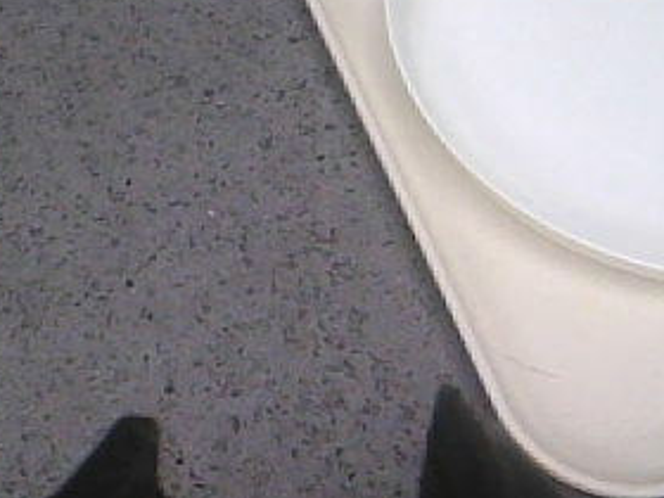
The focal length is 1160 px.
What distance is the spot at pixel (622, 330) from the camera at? 30.6 centimetres.
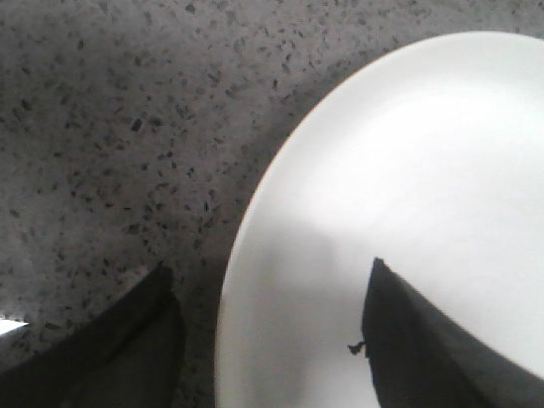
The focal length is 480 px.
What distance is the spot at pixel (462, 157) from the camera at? 16.5 centimetres.
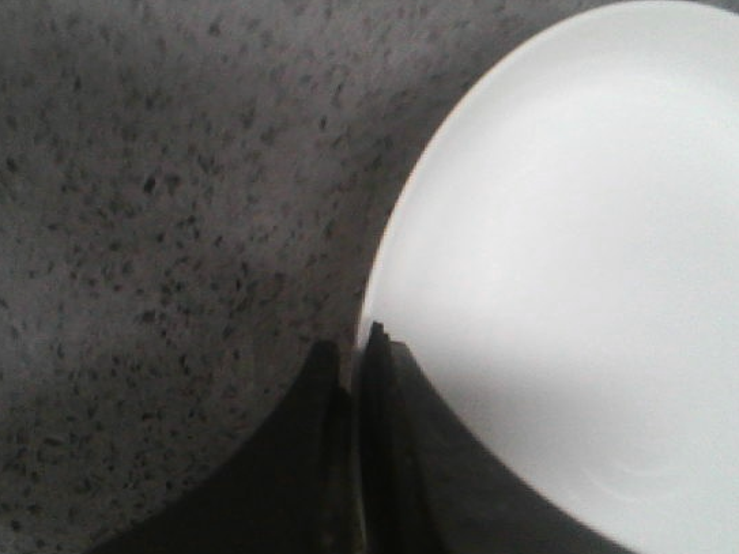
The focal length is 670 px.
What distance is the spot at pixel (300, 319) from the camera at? 15.8 centimetres.
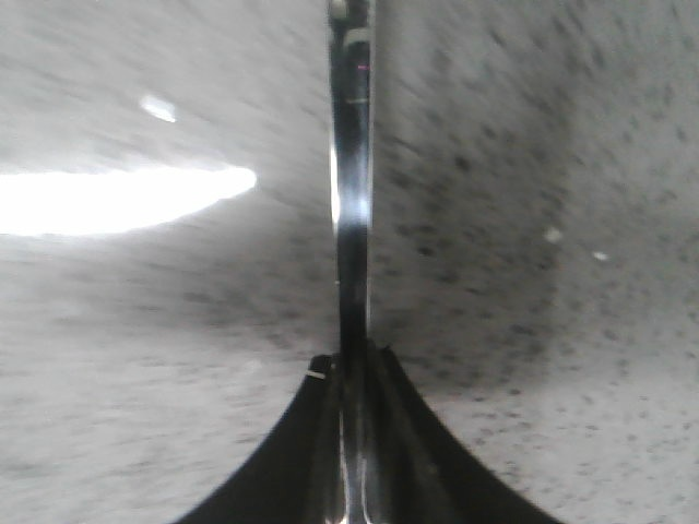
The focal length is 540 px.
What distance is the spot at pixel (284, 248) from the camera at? 12.2 centimetres.
